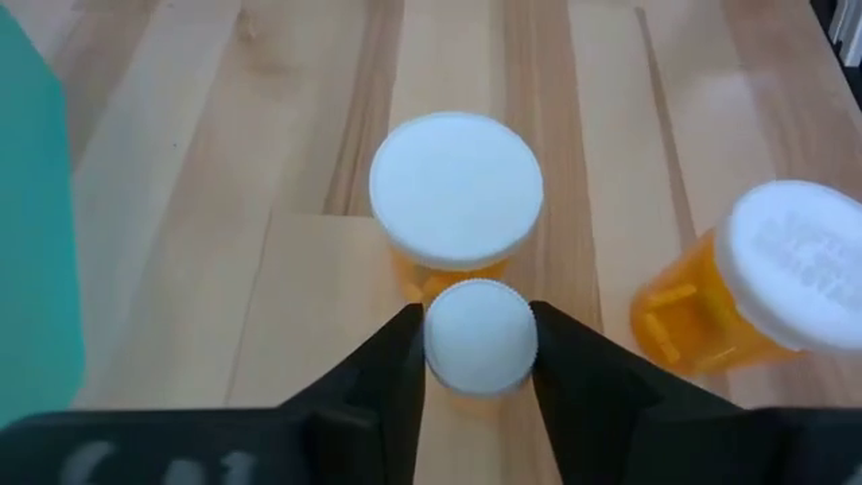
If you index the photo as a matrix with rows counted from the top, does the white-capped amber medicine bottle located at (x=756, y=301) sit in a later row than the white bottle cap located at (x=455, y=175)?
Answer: yes
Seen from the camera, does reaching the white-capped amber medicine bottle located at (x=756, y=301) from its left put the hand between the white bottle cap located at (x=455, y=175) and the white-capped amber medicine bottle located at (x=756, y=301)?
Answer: yes
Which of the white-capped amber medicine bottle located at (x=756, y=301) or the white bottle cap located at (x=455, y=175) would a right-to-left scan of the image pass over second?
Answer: the white bottle cap
